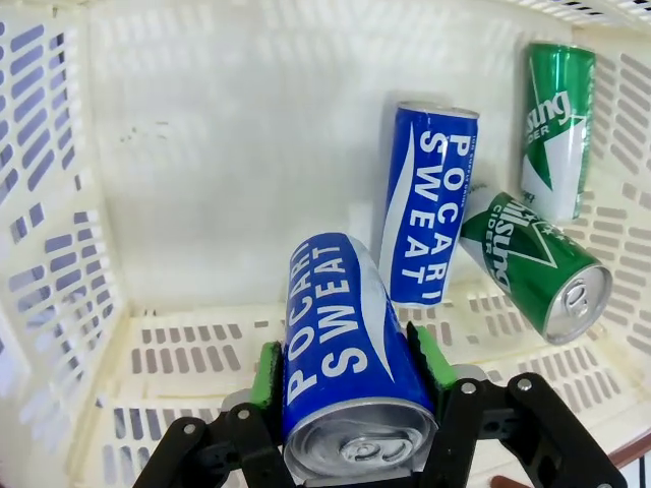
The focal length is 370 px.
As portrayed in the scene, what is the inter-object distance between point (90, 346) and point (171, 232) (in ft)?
0.32

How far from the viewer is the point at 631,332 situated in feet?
0.65

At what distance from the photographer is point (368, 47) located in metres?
0.21

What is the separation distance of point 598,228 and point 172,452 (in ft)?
0.99

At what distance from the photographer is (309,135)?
9.10 inches

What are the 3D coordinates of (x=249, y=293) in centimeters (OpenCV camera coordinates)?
(-5.9, 3.2, 27.7)

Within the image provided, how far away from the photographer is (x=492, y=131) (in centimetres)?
24.6

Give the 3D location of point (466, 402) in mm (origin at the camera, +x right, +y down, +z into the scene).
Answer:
(39, 43, 93)

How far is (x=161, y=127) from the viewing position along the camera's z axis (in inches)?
8.35

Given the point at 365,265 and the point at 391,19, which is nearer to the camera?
the point at 365,265

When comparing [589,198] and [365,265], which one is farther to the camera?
[589,198]

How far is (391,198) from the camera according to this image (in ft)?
0.74

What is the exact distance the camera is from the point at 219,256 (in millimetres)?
260

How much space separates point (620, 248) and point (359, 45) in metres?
0.23

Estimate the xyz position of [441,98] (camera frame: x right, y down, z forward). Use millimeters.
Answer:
(79, -105, 230)

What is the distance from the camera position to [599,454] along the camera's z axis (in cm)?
6.4

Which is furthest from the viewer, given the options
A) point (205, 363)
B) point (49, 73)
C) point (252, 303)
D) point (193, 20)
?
point (252, 303)

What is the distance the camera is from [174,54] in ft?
0.63

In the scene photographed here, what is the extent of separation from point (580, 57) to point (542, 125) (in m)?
0.06

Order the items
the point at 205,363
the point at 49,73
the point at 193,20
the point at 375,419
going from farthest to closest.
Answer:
the point at 205,363 → the point at 193,20 → the point at 49,73 → the point at 375,419

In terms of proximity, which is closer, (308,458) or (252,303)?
(308,458)

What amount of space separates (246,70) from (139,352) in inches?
7.94

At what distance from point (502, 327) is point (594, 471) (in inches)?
8.31
